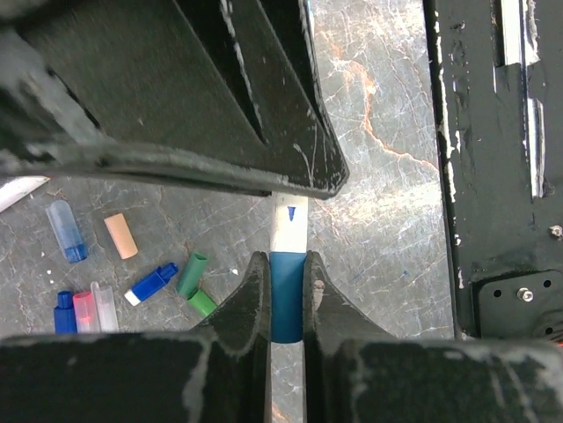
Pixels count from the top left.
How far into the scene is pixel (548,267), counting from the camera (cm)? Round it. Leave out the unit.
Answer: 29
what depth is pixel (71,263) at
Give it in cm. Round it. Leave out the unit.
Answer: 27
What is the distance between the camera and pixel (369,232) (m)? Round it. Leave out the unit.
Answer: 0.28
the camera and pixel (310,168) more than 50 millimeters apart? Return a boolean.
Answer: true
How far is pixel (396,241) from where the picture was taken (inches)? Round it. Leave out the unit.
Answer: 11
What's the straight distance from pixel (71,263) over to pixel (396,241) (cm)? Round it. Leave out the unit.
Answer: 24
